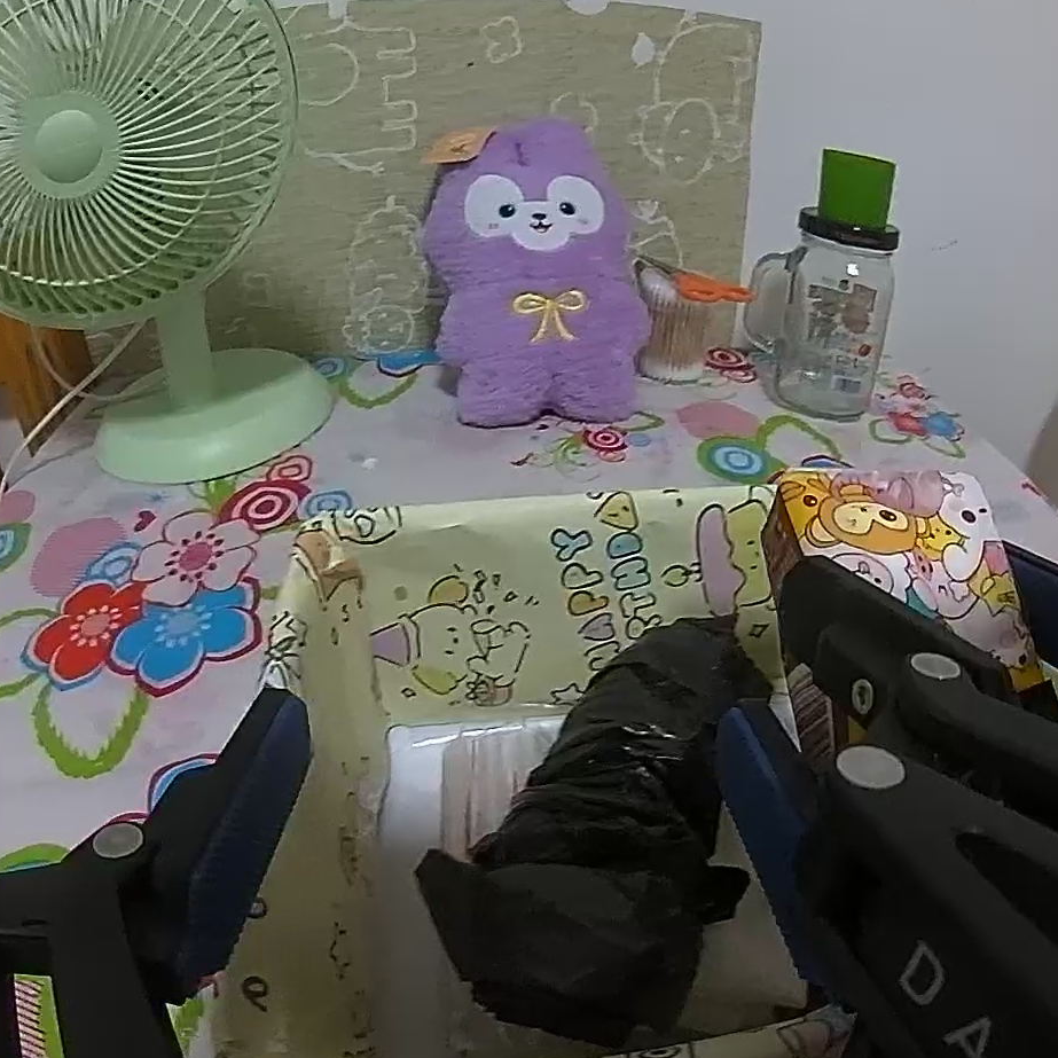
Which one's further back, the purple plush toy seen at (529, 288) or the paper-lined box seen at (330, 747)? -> purple plush toy
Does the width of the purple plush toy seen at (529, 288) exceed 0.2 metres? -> no
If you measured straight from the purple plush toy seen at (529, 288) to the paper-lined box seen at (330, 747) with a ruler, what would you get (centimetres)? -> 32.6
